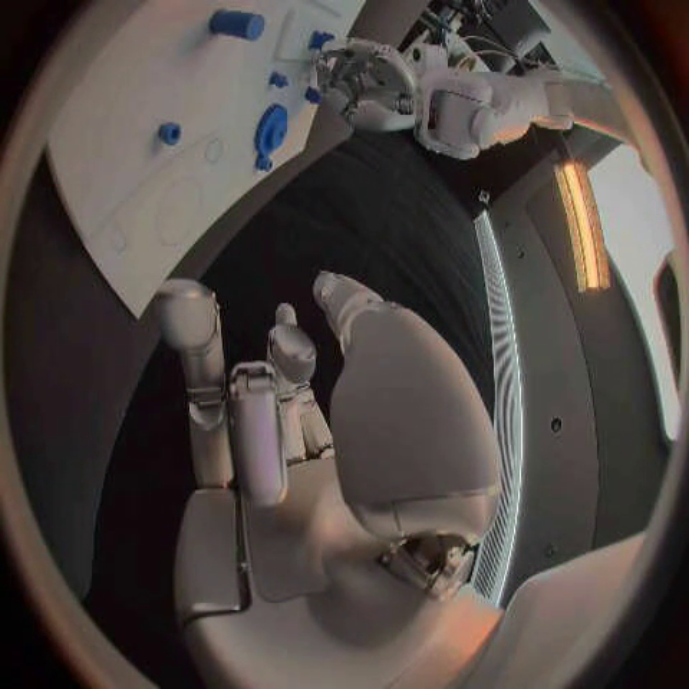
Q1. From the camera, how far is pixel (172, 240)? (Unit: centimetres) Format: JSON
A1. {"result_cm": 15.5}

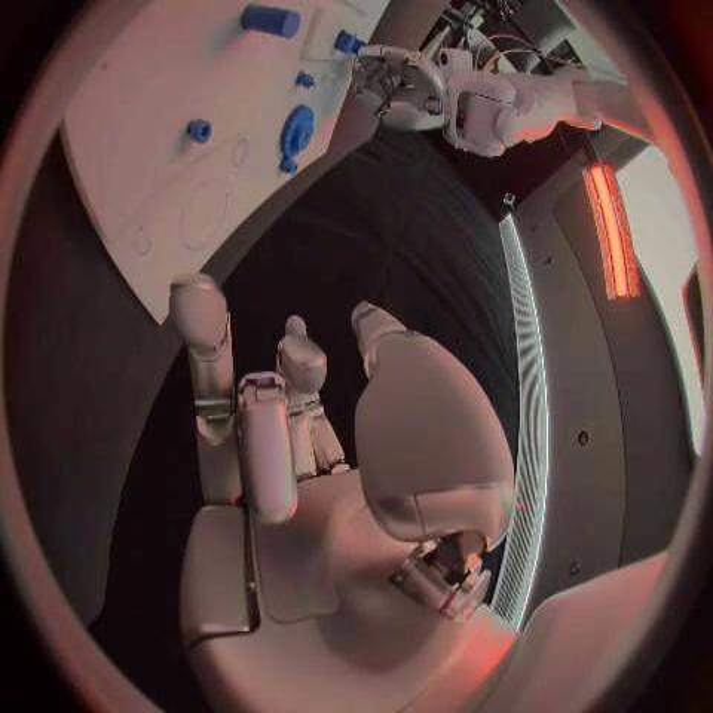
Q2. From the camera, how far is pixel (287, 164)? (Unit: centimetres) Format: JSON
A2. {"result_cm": 22.3}

